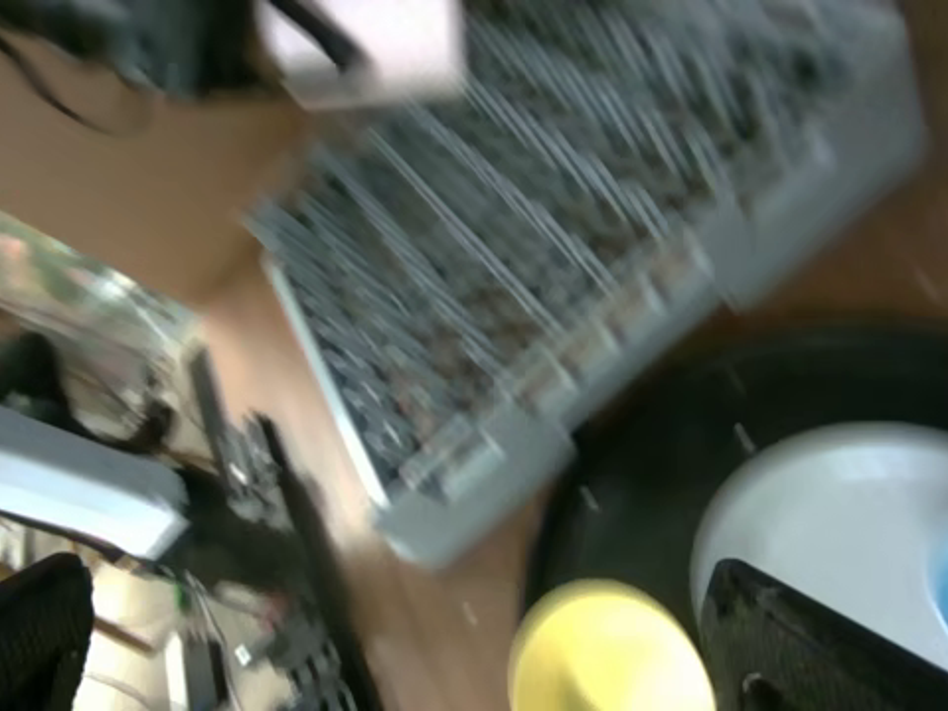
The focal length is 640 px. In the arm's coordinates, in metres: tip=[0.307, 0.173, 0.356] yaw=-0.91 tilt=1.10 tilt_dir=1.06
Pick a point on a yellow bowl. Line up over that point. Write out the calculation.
Yellow bowl: pixel (607, 658)
Spot straight below the gripper: (801, 693)
Gap right in the picture: about -0.106 m
Gap up in the picture: about 0.023 m
Picture right, in the arm's axes = (cos(yaw), sin(yaw)) = (cos(-0.91), sin(-0.91)) = (0.614, -0.790)
Picture up, in the arm's axes = (-sin(yaw), cos(yaw)) = (0.790, 0.614)
Move = gap right * picture right + gap up * picture up = -0.106 * (0.614, -0.790) + 0.023 * (0.790, 0.614) = (-0.047, 0.098) m
Target = tip + move = (0.307, 0.173) + (-0.047, 0.098) = (0.260, 0.271) m
Distance to move = sqrt((-0.047)^2 + 0.098^2) = 0.109 m
Lined up already (within 0.02 m)? 0.109 >= 0.02, so no
